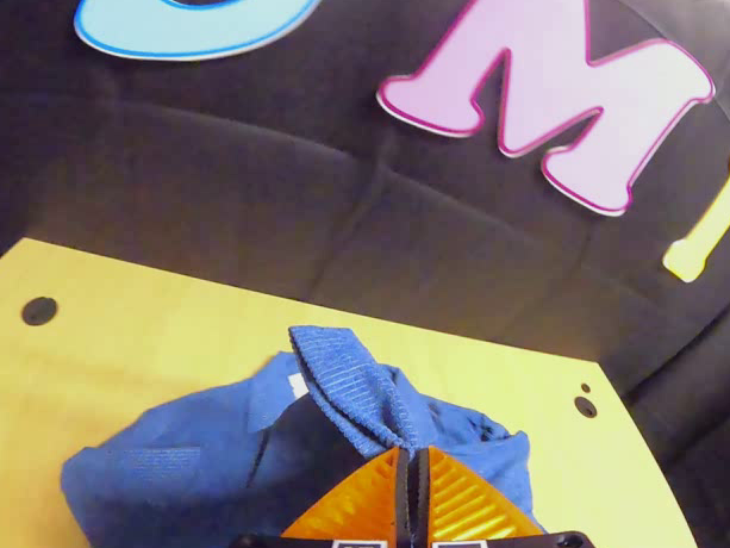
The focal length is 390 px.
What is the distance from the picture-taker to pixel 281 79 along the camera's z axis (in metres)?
0.328

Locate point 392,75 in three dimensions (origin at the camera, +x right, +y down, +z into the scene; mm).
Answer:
(20, -223, 327)

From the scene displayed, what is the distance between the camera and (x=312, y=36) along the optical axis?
0.298 metres

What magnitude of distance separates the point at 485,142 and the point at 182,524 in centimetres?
48.4

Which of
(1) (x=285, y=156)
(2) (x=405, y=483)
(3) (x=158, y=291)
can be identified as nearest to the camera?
(2) (x=405, y=483)

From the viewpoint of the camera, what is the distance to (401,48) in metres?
0.308

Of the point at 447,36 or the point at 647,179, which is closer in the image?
the point at 447,36

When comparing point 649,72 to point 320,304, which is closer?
point 649,72

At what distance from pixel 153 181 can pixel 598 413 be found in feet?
2.531

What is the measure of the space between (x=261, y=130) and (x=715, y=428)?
1.107 meters

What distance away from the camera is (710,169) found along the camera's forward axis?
0.374 meters

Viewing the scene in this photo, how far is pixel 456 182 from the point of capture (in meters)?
0.416

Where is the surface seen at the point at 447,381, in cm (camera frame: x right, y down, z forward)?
(11.0, 16.5, 48.6)

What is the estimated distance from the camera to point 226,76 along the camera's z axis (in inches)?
12.52

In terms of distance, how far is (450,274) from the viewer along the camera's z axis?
510 millimetres

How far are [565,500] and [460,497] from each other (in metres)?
0.400

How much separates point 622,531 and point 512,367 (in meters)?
0.348

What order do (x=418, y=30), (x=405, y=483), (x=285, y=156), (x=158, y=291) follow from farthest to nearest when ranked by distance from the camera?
(x=158, y=291) > (x=285, y=156) > (x=418, y=30) > (x=405, y=483)

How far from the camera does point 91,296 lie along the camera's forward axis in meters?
0.431

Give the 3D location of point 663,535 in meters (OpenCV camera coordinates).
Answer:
(0.417, 0.408, 0.282)

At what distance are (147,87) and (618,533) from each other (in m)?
0.810

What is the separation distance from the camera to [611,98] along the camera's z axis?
326 millimetres

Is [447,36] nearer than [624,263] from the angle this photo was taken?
Yes
